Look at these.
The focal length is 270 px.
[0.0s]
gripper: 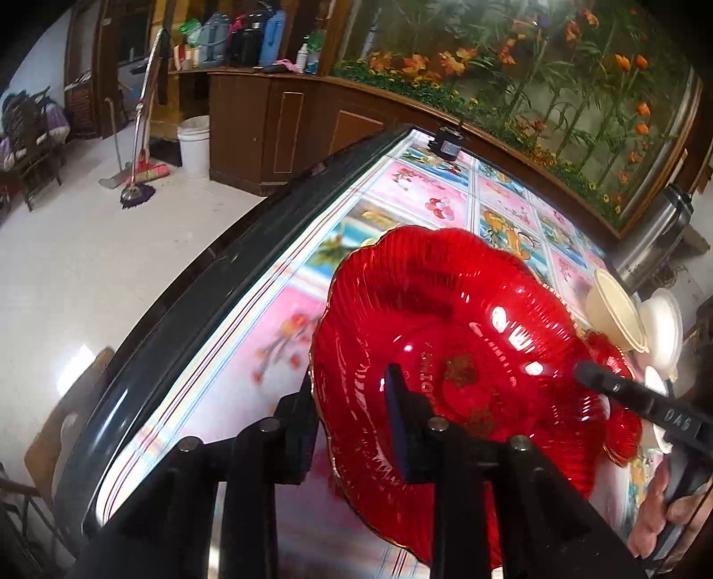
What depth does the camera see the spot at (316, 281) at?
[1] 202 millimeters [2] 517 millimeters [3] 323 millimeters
1
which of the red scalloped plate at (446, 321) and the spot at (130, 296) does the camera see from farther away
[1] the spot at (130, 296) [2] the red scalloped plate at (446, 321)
1
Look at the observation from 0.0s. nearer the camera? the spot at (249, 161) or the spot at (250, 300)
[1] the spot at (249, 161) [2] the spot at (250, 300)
2
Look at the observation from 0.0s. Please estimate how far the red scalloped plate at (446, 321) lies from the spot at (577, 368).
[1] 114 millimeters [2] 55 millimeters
1
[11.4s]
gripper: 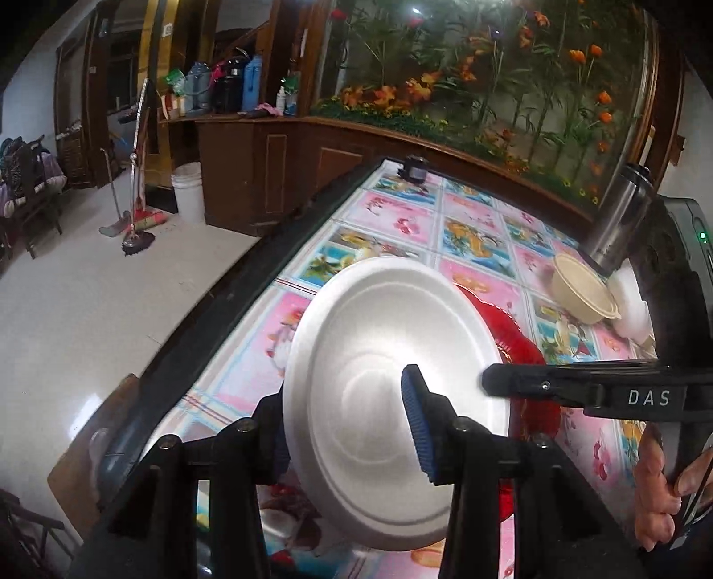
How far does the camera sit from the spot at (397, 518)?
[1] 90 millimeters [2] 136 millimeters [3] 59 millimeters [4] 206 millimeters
1
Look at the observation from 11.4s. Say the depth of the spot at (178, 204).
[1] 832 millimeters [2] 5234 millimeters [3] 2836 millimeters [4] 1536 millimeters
4
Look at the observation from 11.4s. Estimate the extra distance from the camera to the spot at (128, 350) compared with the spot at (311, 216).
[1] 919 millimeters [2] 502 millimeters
2
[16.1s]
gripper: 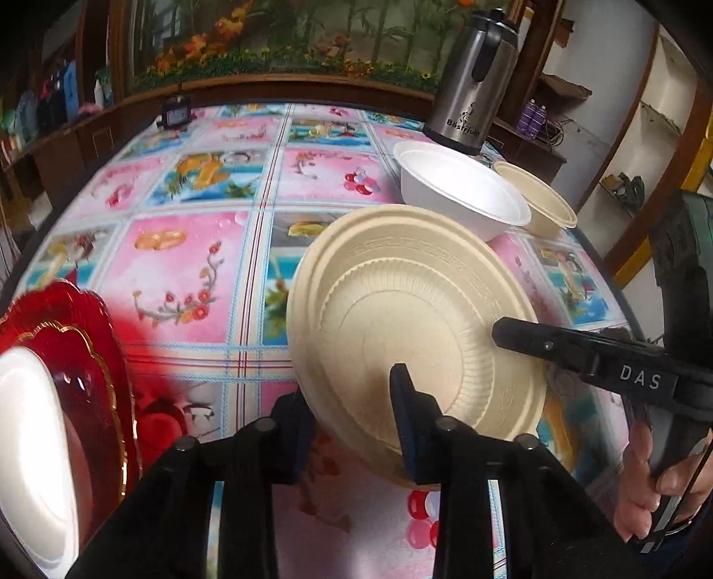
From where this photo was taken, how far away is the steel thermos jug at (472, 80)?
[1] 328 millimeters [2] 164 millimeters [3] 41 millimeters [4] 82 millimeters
1
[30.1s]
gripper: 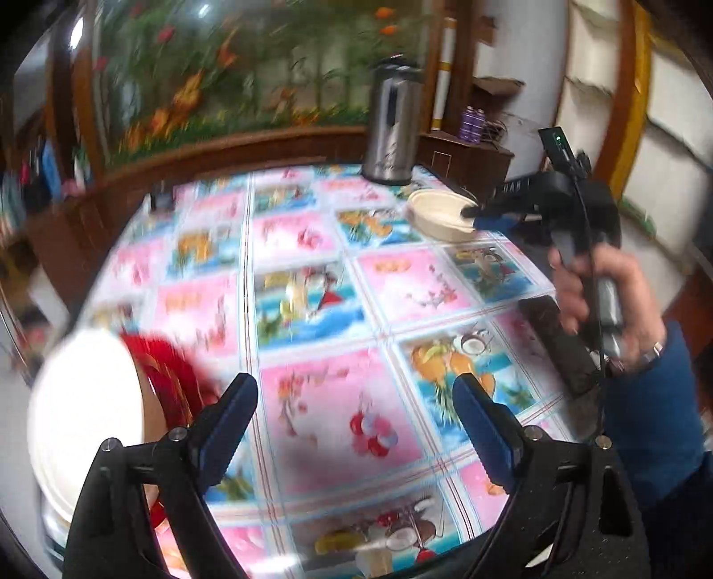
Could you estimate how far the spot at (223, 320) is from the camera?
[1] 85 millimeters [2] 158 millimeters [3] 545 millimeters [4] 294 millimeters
4
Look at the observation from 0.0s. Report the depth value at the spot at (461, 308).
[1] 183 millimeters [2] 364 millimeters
1
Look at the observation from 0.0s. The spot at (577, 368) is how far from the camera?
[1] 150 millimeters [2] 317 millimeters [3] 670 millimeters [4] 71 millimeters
1
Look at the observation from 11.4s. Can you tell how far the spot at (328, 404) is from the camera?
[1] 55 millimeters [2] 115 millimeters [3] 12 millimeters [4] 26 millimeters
2
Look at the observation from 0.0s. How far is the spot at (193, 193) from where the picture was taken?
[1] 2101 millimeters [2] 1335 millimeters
2
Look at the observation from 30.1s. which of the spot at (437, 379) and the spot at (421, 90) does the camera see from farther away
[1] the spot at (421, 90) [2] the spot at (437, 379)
1
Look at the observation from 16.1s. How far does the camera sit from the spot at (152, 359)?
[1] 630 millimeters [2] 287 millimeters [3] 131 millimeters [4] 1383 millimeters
3
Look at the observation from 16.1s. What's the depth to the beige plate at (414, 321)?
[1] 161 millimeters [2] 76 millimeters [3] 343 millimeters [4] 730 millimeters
1
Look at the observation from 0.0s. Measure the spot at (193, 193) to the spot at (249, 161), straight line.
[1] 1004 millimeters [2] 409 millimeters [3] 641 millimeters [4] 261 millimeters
2
